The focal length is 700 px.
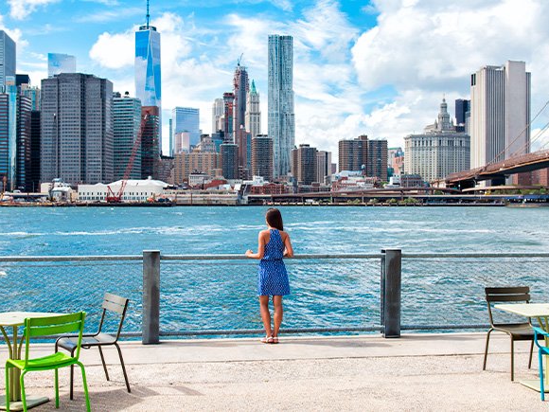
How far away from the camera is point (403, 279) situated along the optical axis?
2246cm

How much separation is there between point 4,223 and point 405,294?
68.1m

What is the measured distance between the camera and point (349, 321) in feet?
52.2

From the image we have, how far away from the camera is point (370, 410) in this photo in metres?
5.19

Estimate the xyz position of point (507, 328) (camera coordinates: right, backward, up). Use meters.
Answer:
(2.08, -6.28, -1.09)

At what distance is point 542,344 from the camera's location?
6.63m

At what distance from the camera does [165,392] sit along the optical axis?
5.60 m

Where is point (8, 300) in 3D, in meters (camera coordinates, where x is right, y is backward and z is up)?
(-7.58, -19.75, -2.70)

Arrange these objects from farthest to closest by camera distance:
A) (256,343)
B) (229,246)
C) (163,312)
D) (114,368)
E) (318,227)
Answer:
(318,227) > (229,246) > (163,312) > (256,343) > (114,368)

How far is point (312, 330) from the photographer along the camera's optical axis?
758 centimetres

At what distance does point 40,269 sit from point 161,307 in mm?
13115

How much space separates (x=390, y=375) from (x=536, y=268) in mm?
22228

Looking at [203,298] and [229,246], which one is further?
[229,246]

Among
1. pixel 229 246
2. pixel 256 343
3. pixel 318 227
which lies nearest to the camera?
pixel 256 343

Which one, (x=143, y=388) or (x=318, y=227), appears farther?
(x=318, y=227)

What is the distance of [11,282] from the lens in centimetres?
2383

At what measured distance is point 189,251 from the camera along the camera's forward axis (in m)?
38.2

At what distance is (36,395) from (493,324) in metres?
4.00

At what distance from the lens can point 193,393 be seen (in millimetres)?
5578

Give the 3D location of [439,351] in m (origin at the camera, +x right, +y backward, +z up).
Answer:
(1.65, -7.05, -1.46)

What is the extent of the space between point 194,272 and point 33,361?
69.1 feet

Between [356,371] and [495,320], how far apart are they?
977 cm

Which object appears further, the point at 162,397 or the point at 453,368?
the point at 453,368
